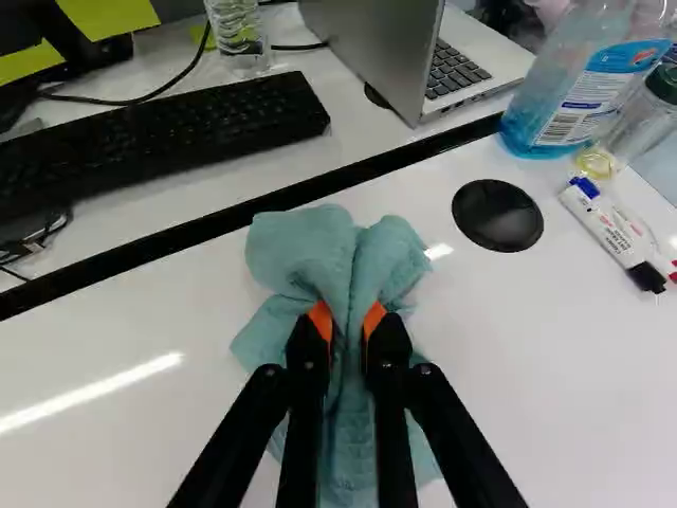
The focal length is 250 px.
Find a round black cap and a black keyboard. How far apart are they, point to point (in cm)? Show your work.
Round black cap: at (497, 215), depth: about 25.5 cm
Black keyboard: at (160, 139), depth: about 26.0 cm
Difference in the image plane: about 35.8 cm
Depth difference = 26.0 - 25.5 = 0.5 cm
Straight-line distance = sqrt(difference in the image plane^2 + depth difference^2) = sqrt(35.8^2 + 0.5^2) = 35.8 cm
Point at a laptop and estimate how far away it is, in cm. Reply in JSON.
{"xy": [386, 54], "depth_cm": 27.4}
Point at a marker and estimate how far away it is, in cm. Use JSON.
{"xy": [614, 234], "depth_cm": 23.0}
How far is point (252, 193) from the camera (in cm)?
26.7
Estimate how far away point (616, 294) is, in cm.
22.1
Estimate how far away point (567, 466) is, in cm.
17.0
